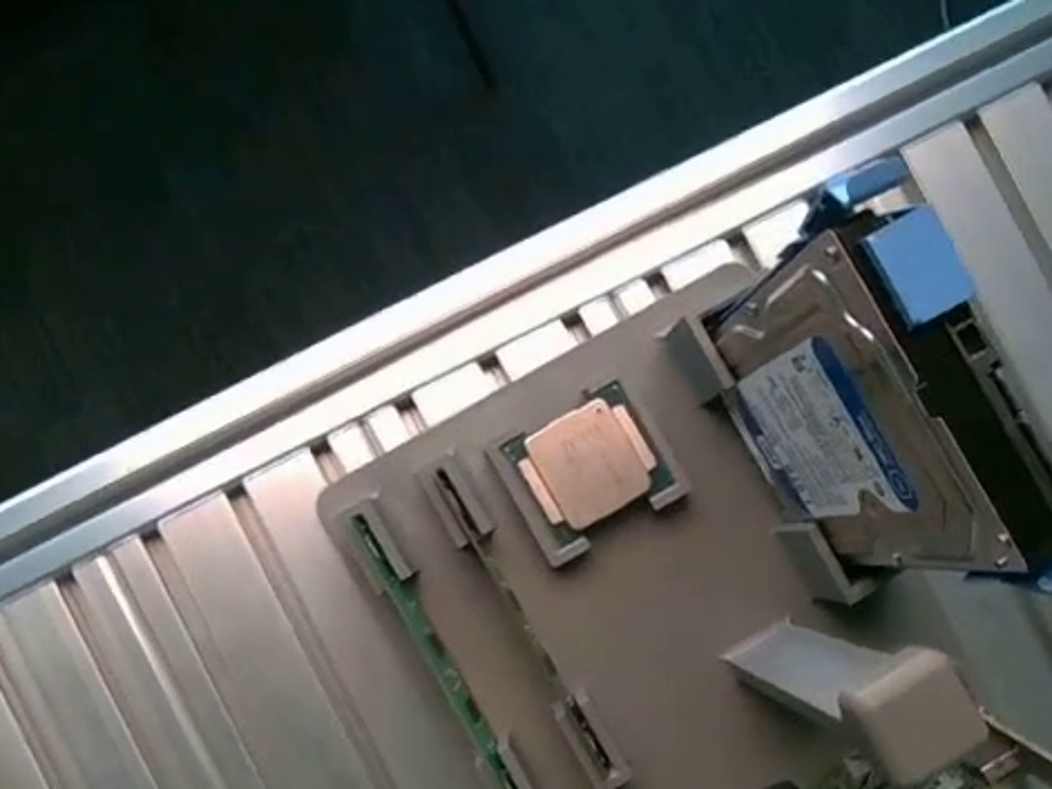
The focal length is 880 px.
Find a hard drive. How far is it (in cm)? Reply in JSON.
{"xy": [890, 434], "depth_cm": 24.6}
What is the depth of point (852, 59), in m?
1.277
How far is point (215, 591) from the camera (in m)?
0.367
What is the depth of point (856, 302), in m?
0.228
